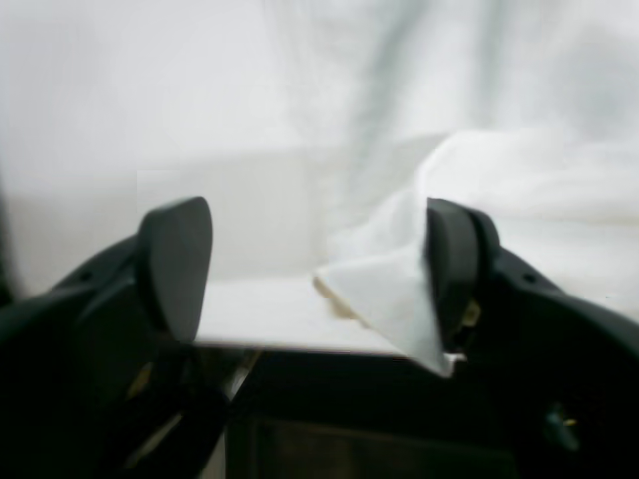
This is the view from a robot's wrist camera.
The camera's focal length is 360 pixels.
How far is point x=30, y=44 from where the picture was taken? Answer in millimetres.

255 millimetres

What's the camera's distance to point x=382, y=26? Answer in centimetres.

20.7 centimetres

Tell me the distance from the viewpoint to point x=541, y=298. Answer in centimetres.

6.6 centimetres

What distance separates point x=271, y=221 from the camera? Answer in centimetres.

23.8 centimetres

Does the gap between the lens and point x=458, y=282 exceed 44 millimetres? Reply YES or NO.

YES

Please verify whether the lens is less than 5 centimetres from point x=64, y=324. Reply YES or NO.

NO

